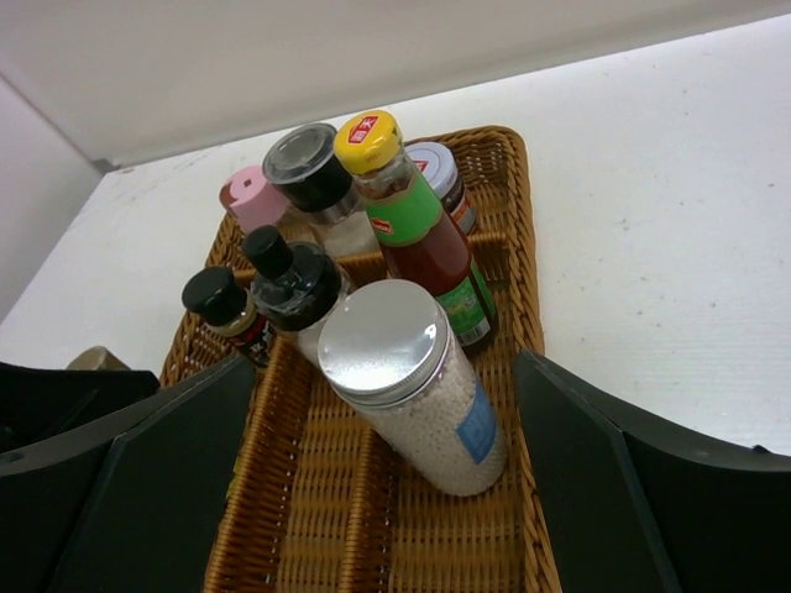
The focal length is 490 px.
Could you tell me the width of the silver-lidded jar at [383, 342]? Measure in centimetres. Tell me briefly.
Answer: Around 5.4 centimeters, I'd say.
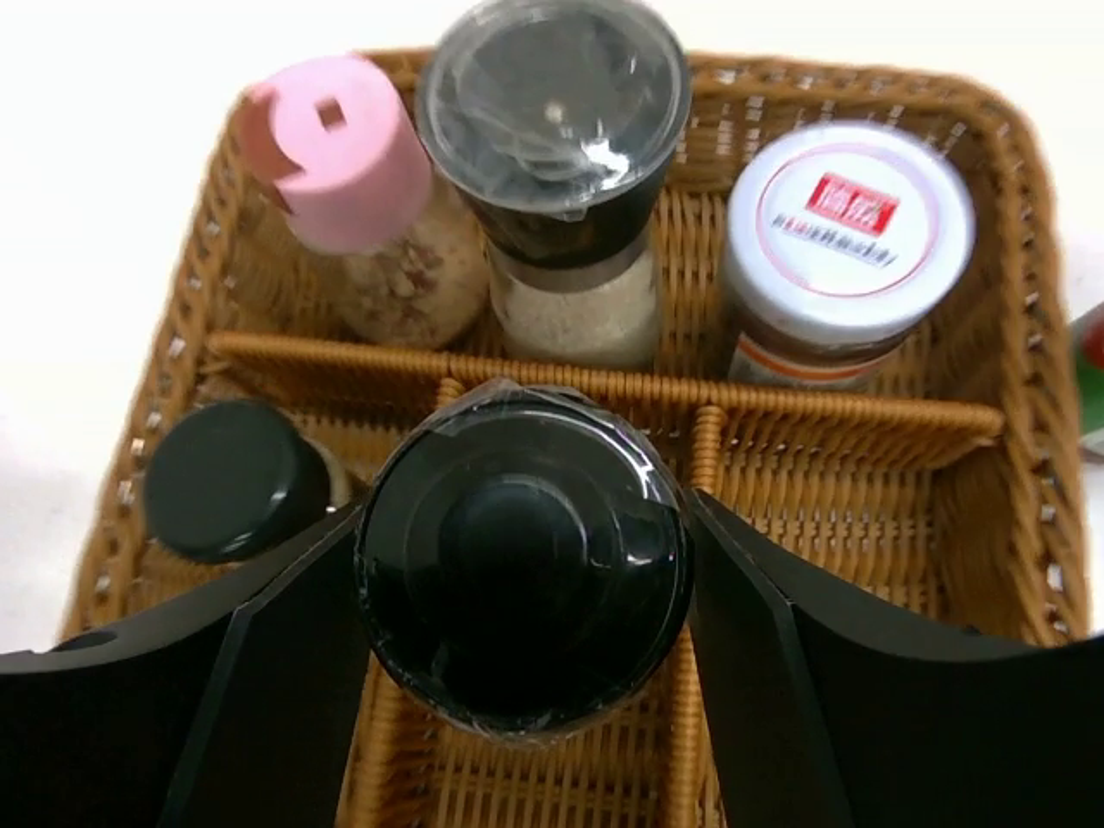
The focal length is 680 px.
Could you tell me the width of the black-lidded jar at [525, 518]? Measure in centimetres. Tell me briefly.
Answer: Around 5.5 centimeters, I'd say.
